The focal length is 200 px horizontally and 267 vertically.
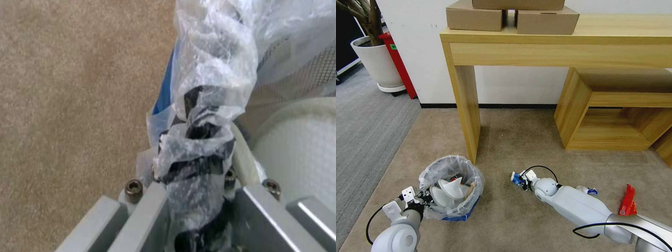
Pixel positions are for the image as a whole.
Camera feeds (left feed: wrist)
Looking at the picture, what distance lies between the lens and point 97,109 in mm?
356

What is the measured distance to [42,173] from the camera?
298 mm

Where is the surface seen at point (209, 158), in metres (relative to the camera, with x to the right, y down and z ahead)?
(0.020, 0.012, 0.097)

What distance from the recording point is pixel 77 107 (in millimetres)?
347

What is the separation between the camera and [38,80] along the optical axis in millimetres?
343

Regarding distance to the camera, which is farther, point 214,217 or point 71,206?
point 71,206

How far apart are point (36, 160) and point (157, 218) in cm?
29.4

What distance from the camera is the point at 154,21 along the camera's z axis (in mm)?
468

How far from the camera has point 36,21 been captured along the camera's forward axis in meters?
0.38

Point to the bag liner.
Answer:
(206,115)

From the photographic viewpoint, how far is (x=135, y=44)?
0.43 metres

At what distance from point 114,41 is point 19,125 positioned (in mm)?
206

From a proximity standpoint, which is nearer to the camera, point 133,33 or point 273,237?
point 273,237

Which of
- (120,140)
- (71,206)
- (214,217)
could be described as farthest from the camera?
(120,140)

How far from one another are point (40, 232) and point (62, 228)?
27 millimetres

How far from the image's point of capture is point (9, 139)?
300mm

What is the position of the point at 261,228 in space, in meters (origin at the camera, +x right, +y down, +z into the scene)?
(0.037, 0.031, 0.080)

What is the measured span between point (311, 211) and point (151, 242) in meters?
0.06
